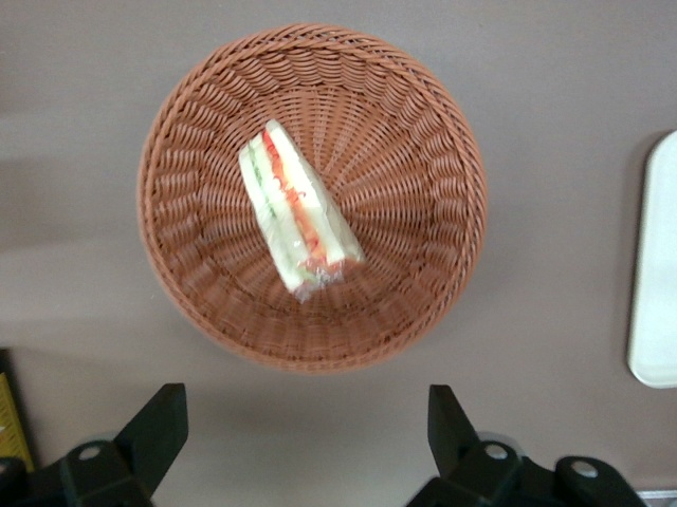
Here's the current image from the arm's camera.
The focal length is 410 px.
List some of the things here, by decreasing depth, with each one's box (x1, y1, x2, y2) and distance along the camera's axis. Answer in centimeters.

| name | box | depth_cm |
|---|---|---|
| white plastic tray | [628, 132, 677, 388] | 42.8 |
| brown wicker basket | [139, 24, 486, 373] | 37.0 |
| wrapped sandwich | [239, 120, 364, 302] | 28.2 |

